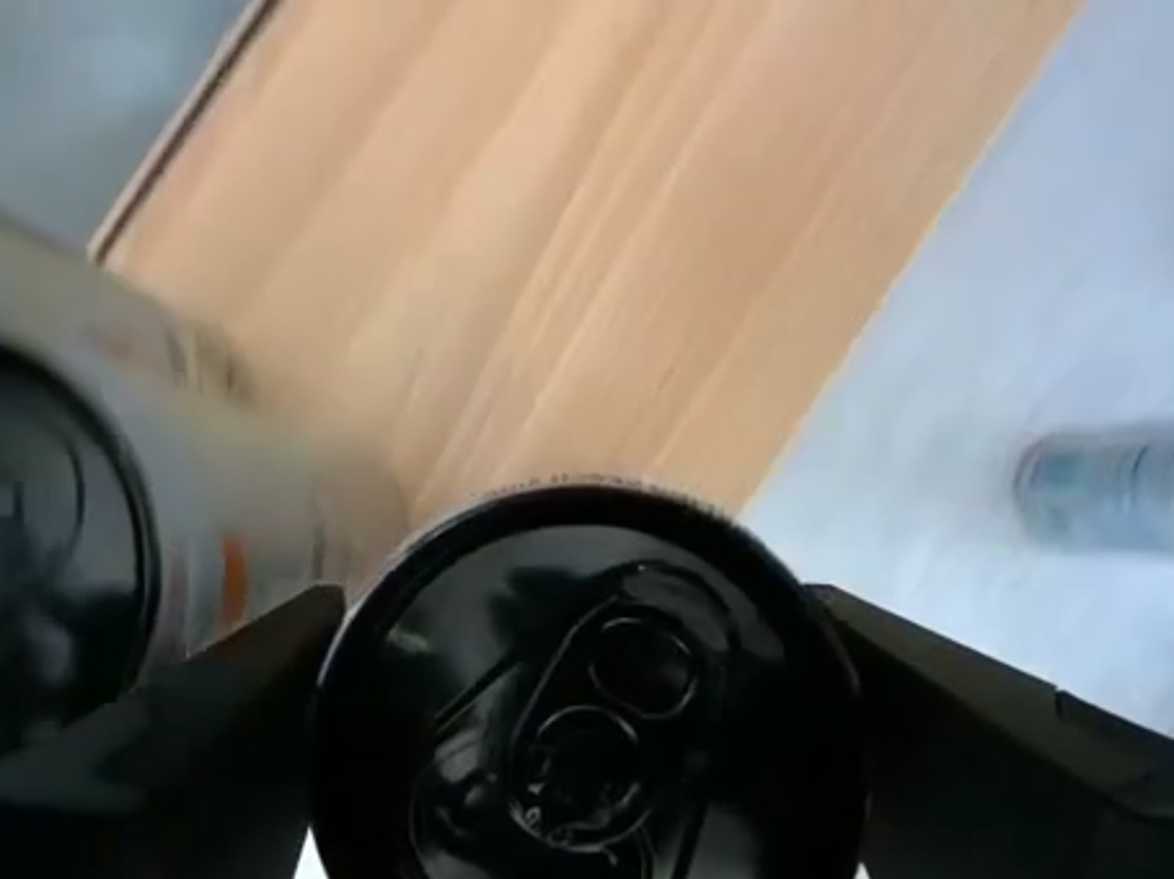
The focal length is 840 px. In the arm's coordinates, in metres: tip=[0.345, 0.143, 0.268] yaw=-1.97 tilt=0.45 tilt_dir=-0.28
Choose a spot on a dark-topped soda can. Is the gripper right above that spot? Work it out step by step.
Dark-topped soda can: at (596, 714)
Where the gripper would land: (560, 619)
Gap right in the image ~ 0.003 m
Gap up in the image ~ -0.008 m
Image right, in the arm's axes = (cos(yaw), sin(yaw)) = (cos(-1.97), sin(-1.97)) = (-0.389, -0.921)
Image up, in the arm's axes = (-sin(yaw), cos(yaw)) = (0.921, -0.389)
Move = gap right * image right + gap up * image up = 0.003 * (-0.389, -0.921) + (-0.008) * (0.921, -0.389) = (-0.009, 0.000) m
New position = tip + move = (0.345, 0.143) + (-0.009, 0.000) = (0.336, 0.143) m
Distance to move = sqrt((-0.009)**2 + 0.000**2) = 0.009 m
Lined up (within 0.02 m)? 0.009 < 0.02, so yes
